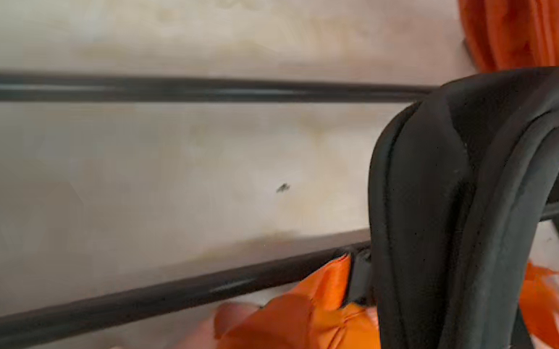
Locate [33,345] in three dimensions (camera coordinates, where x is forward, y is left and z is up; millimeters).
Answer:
(320, 127, -91)

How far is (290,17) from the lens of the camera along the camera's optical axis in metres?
0.561

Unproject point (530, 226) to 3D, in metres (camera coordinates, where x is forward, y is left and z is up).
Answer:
(0.094, -0.053, -0.010)

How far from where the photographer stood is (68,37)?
464mm

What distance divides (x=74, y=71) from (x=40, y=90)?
4.8cm

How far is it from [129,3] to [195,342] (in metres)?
0.293

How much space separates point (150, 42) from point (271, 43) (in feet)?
0.358

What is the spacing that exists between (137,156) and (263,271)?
126 millimetres

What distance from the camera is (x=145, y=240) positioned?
0.389 m

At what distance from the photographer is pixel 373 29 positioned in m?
0.598

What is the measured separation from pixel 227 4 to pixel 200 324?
30.9cm

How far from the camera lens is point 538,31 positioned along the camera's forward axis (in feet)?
0.887

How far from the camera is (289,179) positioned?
0.448m

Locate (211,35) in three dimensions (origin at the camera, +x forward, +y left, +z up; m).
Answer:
(0.511, 0.053, 0.118)

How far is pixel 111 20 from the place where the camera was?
48.6 cm

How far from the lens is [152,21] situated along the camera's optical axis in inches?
19.63

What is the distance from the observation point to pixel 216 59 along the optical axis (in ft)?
1.634

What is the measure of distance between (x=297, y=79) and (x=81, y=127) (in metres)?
0.190
